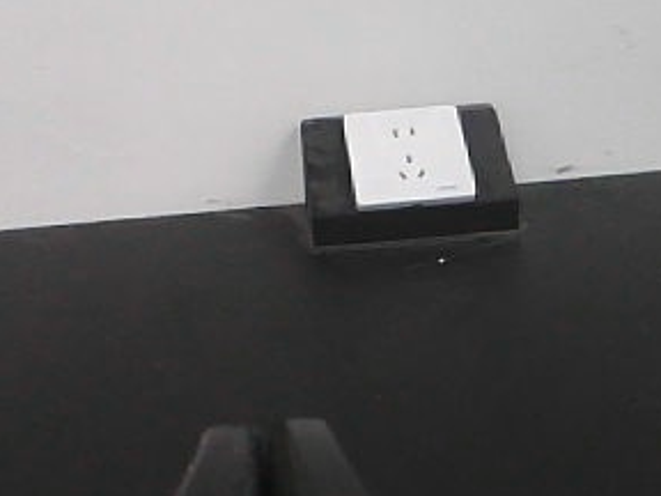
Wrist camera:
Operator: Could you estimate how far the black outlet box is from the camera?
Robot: 77.9 cm
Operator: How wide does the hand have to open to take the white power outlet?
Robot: 8.4 cm
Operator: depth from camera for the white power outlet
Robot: 80.0 cm
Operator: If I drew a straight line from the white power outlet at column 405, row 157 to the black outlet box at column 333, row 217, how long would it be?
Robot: 7.0 cm
